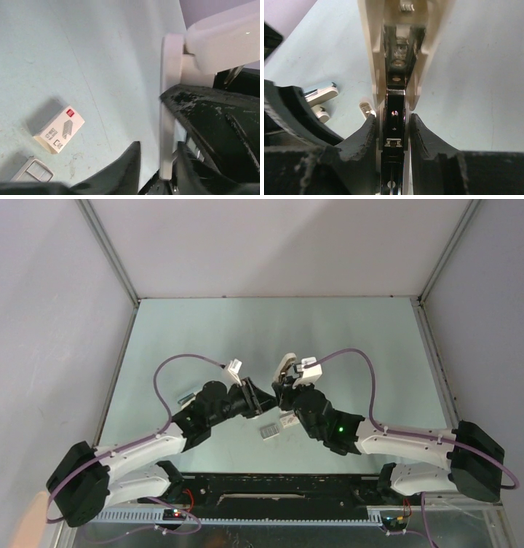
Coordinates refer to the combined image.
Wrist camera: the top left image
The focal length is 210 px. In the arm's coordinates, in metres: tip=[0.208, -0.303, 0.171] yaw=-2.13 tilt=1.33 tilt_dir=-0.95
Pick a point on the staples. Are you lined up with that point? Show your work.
Staples: pixel (60, 130)
Going straight down, the gripper lands at: (158, 145)
Error right in the image ≈ 0.017 m, ignoring height (the point only appears left of the landing spot because of the viewpoint)
Error up in the image ≈ 0.029 m
Image right, in the arm's axes = (cos(yaw), sin(yaw)) = (cos(-2.13), sin(-2.13)) = (-0.531, -0.848)
Image up, in the arm's axes = (-sin(yaw), cos(yaw)) = (0.848, -0.531)
Move = error right * image right + error up * image up = 0.017 * (-0.531, -0.848) + 0.029 * (0.848, -0.531) = (0.016, -0.030) m
Goal = tip + move = (0.208, -0.303) + (0.016, -0.030) = (0.224, -0.333) m
Distance to move = sqrt(0.016^2 + (-0.030)^2) = 0.034 m
Lined up (within 0.02 m)? 0.034 >= 0.02, so no
